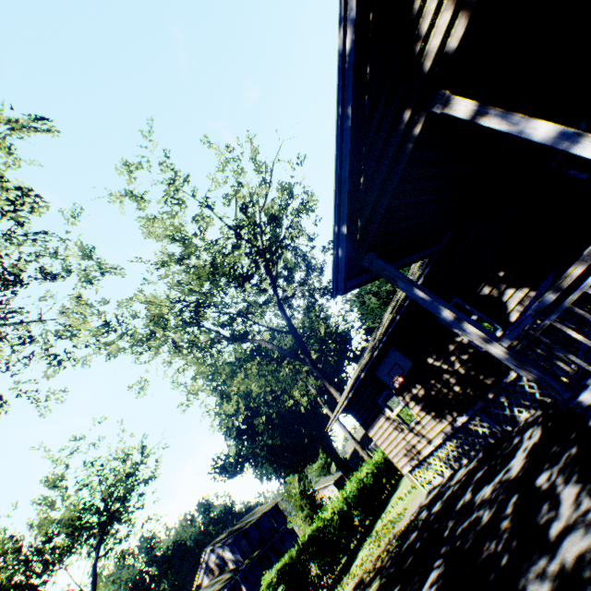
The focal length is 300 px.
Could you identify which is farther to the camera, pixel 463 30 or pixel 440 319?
pixel 440 319

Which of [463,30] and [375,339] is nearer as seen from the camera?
[463,30]

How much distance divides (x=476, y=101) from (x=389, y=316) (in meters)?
8.58

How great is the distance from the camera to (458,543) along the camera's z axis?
250 inches

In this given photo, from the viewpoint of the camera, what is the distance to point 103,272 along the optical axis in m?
15.5

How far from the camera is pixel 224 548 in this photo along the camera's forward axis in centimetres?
4116

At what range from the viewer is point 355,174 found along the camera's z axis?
4867mm

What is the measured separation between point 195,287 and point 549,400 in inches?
689

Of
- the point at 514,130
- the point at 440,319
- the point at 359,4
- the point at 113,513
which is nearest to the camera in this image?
the point at 514,130

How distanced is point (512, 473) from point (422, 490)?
7.74 m

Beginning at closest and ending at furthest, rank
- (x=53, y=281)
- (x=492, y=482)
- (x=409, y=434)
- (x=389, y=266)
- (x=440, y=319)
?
(x=389, y=266), (x=492, y=482), (x=440, y=319), (x=409, y=434), (x=53, y=281)

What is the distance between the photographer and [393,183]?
181 inches

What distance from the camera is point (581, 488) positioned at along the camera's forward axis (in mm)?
4395

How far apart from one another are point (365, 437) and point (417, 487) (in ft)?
195

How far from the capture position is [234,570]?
38750 mm

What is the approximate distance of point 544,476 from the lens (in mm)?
5484

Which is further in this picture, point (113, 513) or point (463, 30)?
point (113, 513)

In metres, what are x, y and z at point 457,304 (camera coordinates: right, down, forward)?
(9.19, 0.50, 16.75)

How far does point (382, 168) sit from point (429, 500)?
39.0 feet

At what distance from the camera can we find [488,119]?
356cm

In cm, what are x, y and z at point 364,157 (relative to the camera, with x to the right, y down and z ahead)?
(113, -226, 484)

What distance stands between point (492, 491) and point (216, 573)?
169ft

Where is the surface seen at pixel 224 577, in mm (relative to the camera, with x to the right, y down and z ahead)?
(-9062, 36189, 37906)
